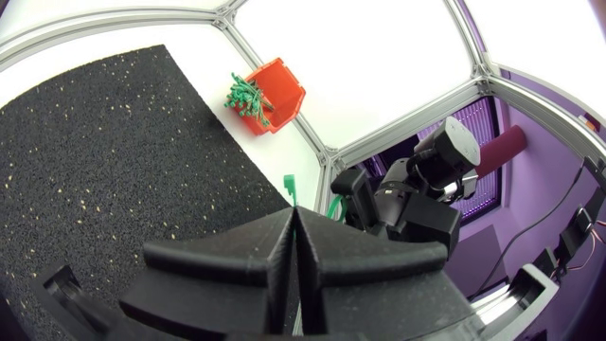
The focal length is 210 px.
What is the depth value of the surface at <279, 202>? Use inches. Tell me briefly. Answer: The surface at <279, 202> sits about 19.0 inches away.
Using depth, how far is the surface at <429, 155> from the surface at <458, 276>? Use inches. Tell me briefly. Answer: Straight line: 128.9 inches.
Can you tell me whether the surface at <458, 276> or the surface at <383, 8> is closer to the camera? Tell me briefly. Answer: It looks like the surface at <383, 8> is nearer.
Say the depth of the surface at <364, 44>. Use inches. Tell me briefly. Answer: About 24.8 inches.
